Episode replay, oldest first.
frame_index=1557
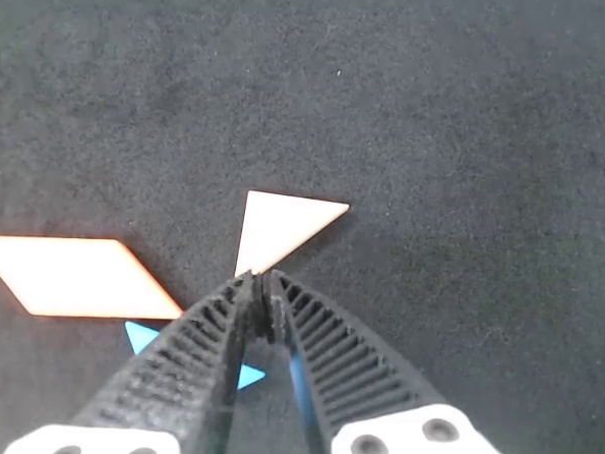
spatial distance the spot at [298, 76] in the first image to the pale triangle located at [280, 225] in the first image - 6.0 centimeters
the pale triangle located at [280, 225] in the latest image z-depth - 15.7 centimeters
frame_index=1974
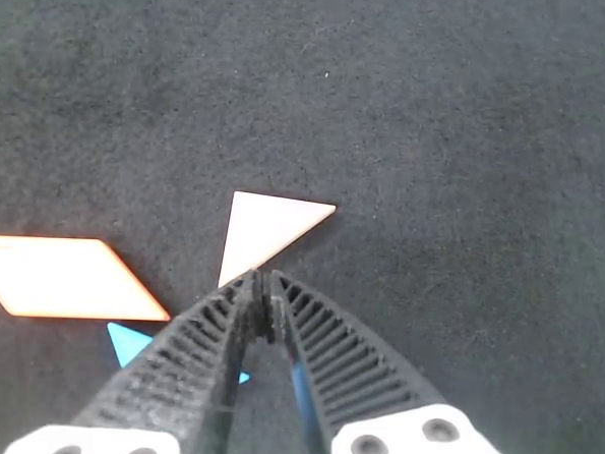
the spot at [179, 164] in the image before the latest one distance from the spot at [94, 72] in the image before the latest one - 5.0 centimeters
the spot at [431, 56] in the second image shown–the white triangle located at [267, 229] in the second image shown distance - 9.4 centimeters
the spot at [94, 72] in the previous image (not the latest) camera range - 17.5 centimeters
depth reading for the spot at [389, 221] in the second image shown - 16.4 centimeters
